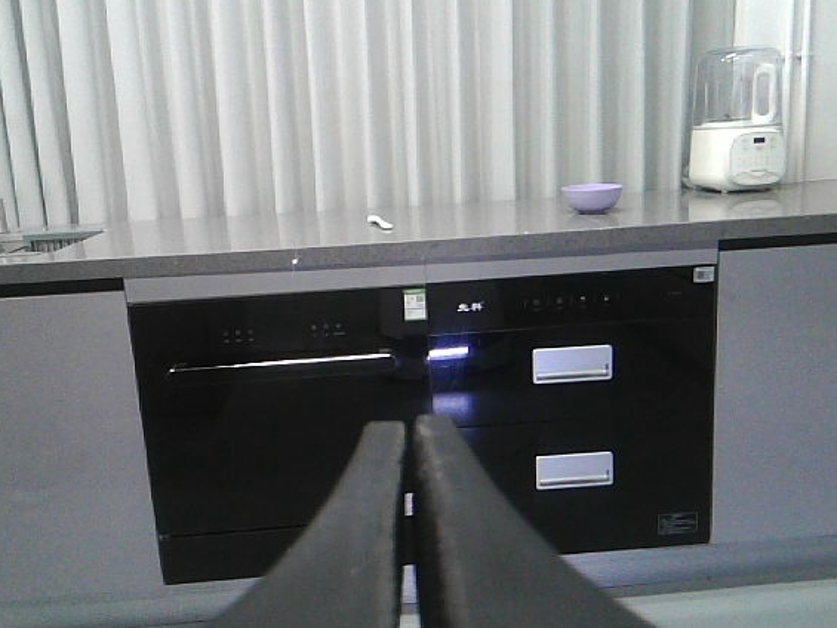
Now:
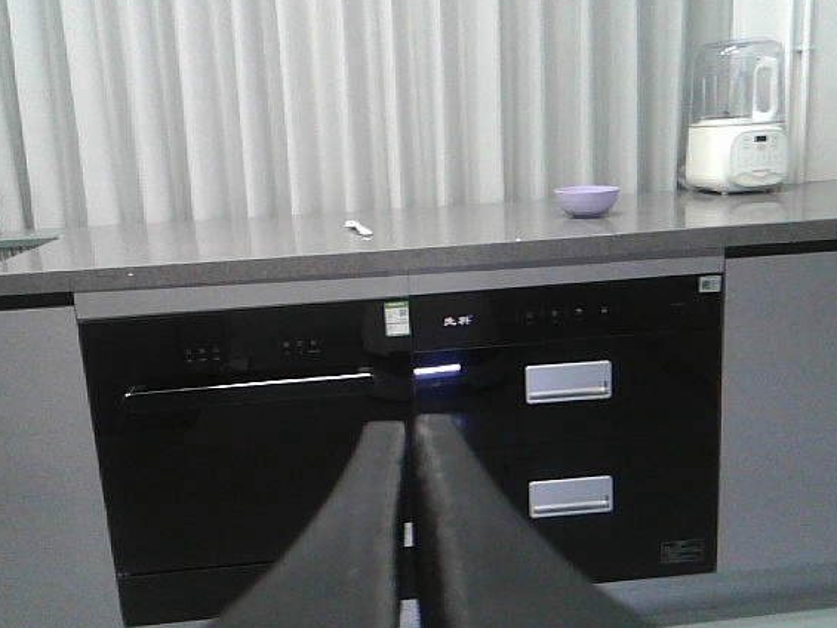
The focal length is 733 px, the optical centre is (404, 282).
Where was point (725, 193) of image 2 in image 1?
[725, 191]
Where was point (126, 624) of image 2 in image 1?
[167, 582]
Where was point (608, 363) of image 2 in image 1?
[609, 347]
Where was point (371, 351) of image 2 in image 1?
[389, 335]
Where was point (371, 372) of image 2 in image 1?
[390, 353]
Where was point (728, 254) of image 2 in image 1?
[721, 246]
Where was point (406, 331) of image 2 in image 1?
[423, 315]
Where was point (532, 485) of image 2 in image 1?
[538, 459]
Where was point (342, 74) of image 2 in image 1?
[365, 80]
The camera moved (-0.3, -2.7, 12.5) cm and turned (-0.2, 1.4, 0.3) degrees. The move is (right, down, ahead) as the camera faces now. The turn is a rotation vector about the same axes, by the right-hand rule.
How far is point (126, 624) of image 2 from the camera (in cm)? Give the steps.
Same point in image 1: (167, 582)
Lens distortion: small
Without the rotation = (167, 582) rotated by (0.2, -1.4, -0.3) degrees = (149, 583)
Disparity in y = 583 − 624 = -41 px
Pixels from centre = 583 − 282 = 301 px
Depth = (focal length × move down − pixels from centre × move ahead) ÷ disparity = (733 × (-2.7) − 301 × 12.5) ÷ (-41) = (-1979.1 − 3762.5) ÷ (-41) = -5741.6 ÷ (-41) = 140.0 cm
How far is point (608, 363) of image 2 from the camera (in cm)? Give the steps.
Same point in image 1: (609, 347)
Lens distortion: small
Without the rotation = (609, 347) rotated by (0.2, -1.4, -0.3) degrees = (590, 343)
Disparity in y = 343 − 363 = -20 px
Pixels from centre = 343 − 282 = 61 px
Depth = (focal length × move down − pixels from centre × move ahead) ÷ disparity = (733 × (-2.7) − 61 × 12.5) ÷ (-20) = (-1979.1 − 762.5) ÷ (-20) = -2741.6 ÷ (-20) = 137.1 cm
